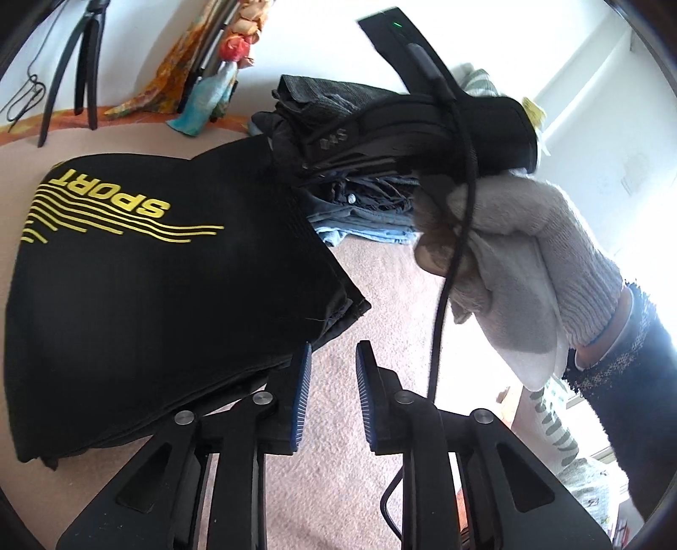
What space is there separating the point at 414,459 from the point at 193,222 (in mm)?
192

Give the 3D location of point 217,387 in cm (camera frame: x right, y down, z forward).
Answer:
(-6.1, 5.6, 11.9)

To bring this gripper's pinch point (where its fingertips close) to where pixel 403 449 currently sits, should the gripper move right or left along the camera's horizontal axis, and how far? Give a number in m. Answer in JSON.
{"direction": "right", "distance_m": 0.021}

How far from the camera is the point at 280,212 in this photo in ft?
0.670

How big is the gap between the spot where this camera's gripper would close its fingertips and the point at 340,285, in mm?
57

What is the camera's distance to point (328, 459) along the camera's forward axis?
143mm

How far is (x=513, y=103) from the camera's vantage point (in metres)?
0.069

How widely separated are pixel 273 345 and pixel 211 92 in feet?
0.988

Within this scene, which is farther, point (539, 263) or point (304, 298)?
point (304, 298)

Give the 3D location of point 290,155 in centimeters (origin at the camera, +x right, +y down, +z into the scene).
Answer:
(-4.7, -13.2, 25.0)

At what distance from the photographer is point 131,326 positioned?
0.366 feet

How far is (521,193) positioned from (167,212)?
224 millimetres

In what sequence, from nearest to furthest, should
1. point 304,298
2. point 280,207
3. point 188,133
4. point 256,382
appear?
point 256,382 → point 304,298 → point 280,207 → point 188,133

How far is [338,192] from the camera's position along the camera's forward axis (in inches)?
9.17

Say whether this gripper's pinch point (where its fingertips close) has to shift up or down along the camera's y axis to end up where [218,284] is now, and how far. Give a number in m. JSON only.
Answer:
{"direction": "up", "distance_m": 0.033}

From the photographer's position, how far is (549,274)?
0.321 feet

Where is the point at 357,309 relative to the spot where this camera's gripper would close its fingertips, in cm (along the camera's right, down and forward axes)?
(1.6, -1.5, 4.9)

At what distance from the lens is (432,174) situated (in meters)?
0.127

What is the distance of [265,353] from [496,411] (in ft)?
1.073

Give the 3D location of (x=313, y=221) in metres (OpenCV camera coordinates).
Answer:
(-0.018, -0.053, 0.225)

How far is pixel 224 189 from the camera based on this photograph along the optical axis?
201 mm

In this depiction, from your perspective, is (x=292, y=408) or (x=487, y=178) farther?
(x=487, y=178)

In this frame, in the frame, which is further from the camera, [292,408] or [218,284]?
[218,284]

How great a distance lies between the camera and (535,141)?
0.228ft

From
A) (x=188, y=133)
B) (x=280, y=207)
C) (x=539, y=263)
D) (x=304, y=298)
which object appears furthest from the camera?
(x=188, y=133)

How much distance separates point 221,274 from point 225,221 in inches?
1.92

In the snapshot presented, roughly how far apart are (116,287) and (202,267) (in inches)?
2.35
